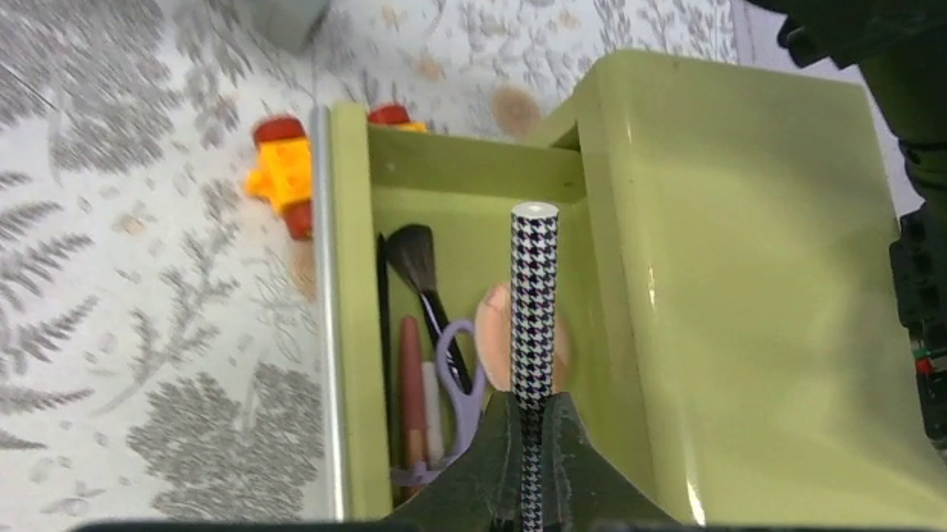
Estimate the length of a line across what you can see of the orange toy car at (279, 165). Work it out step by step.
True span ≈ 5.2 cm
Edge pixels: (279, 118), (279, 215)
Span in pixels = 215 − 118 = 97 px
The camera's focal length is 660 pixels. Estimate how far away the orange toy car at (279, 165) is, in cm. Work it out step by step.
Depth = focal length × true span ÷ span in pixels = 660 × 5.2 ÷ 97 = 35.4 cm
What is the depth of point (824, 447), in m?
0.255
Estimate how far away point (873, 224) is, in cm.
29.5
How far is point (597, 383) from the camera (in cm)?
31.6
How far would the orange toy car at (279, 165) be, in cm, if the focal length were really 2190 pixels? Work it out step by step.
Depth = focal length × true span ÷ span in pixels = 2190 × 5.2 ÷ 97 = 117.4 cm
